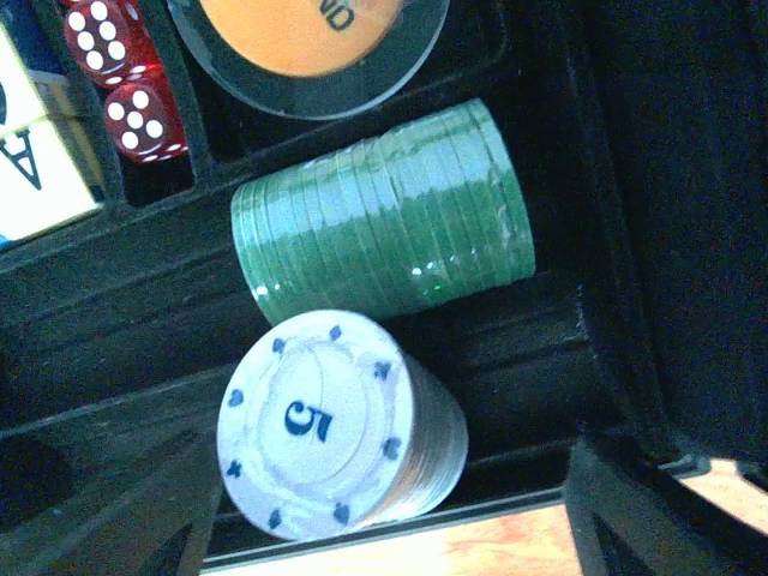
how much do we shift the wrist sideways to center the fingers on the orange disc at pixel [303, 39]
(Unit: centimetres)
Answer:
left: 2.0
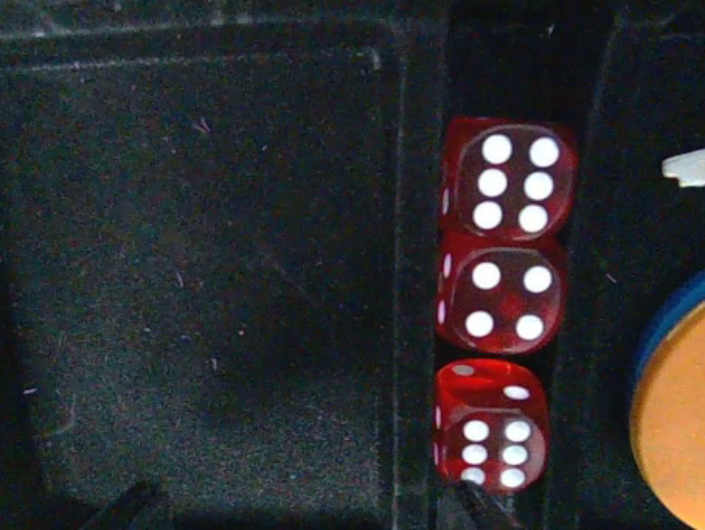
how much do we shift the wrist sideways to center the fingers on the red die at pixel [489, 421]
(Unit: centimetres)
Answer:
right: 2.8
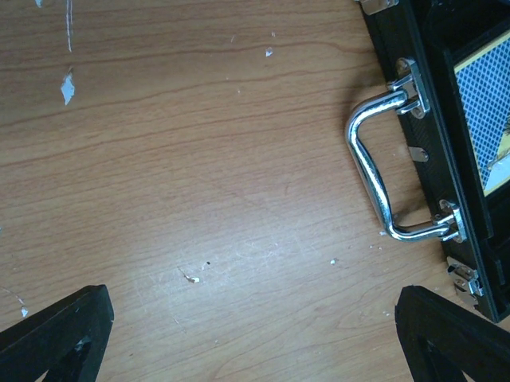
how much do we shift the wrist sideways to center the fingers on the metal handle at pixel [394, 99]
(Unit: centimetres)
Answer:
right: 7.6
